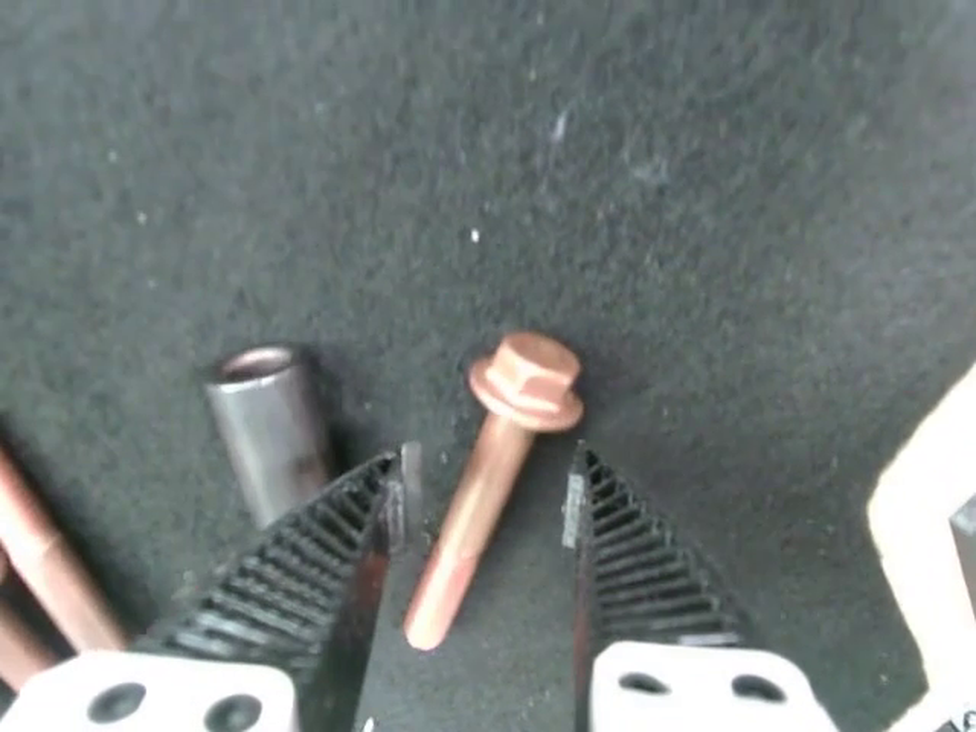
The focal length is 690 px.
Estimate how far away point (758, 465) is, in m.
0.136
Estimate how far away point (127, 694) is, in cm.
7.2
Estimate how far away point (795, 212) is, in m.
0.115
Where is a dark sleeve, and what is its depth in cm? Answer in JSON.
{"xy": [272, 433], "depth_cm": 12.6}
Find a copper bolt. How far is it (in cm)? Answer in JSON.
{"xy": [493, 504], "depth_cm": 13.2}
